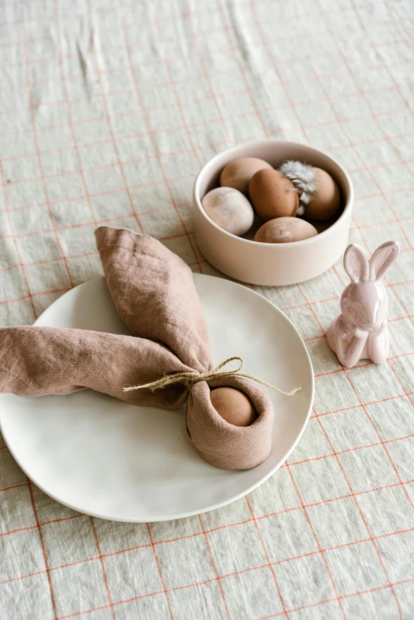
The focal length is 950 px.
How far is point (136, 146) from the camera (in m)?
1.061
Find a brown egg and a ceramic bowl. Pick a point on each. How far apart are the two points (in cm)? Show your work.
Brown egg: at (285, 230), depth ≈ 87.0 cm
Ceramic bowl: at (270, 253), depth ≈ 86.5 cm
Difference in the image plane ≈ 2.5 cm
Depth difference = 87.0 − 86.5 = 0.5 cm
Total distance = √(difference in the image plane² + depth difference²) = √(2.5² + 0.5²) = 2.5 cm
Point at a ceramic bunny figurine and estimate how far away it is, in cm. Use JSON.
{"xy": [363, 308], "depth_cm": 77.6}
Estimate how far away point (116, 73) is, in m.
1.155
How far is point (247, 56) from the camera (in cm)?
117.3
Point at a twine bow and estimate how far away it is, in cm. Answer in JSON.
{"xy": [205, 376], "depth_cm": 76.0}
